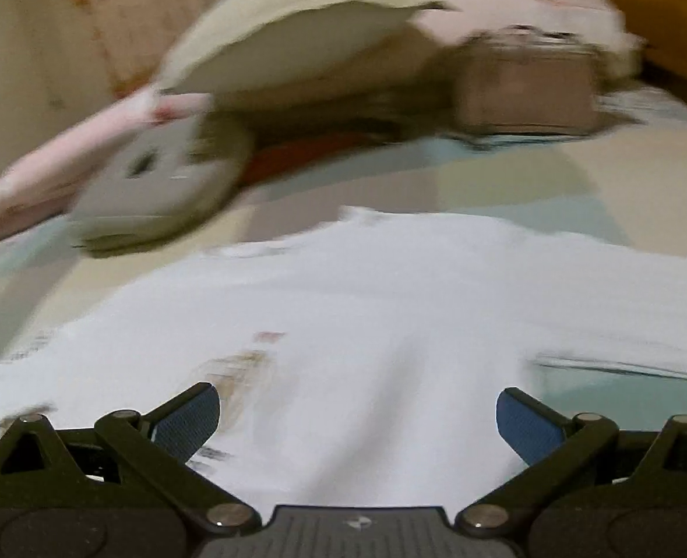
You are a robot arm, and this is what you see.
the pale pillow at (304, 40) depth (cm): 54.7
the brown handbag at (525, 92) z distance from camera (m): 0.524
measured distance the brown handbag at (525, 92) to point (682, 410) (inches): 18.8
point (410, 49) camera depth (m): 0.639
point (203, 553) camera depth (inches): 1.9
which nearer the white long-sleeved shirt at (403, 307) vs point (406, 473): point (406, 473)
